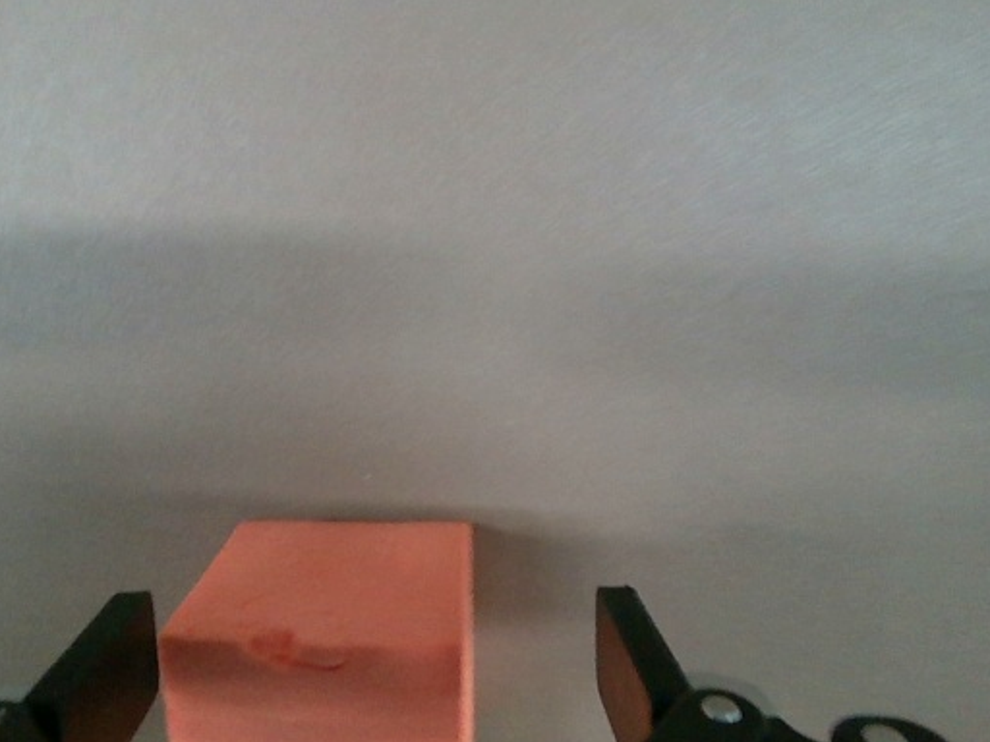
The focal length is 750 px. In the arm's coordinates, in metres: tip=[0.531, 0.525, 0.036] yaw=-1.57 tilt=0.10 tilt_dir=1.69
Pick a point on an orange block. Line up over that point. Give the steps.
Orange block: pixel (316, 654)
Going straight down, the gripper lands at: (377, 599)
Gap right in the picture ≈ -0.007 m
Gap up in the picture ≈ 0.004 m
Picture right, in the arm's axes = (cos(yaw), sin(yaw)) = (cos(-1.57), sin(-1.57)) = (0.001, -1.000)
Picture up, in the arm's axes = (-sin(yaw), cos(yaw)) = (1.000, 0.001)
Move = gap right × picture right + gap up × picture up = -0.007 × (0.001, -1.000) + 0.004 × (1.000, 0.001) = (0.004, 0.007) m
New position = tip + move = (0.531, 0.525) + (0.004, 0.007) = (0.535, 0.532) m
Length of the move = √(0.004² + 0.007²) = 0.008 m
Lined up before the move (within 0.02 m)? 0.008 < 0.02, so yes
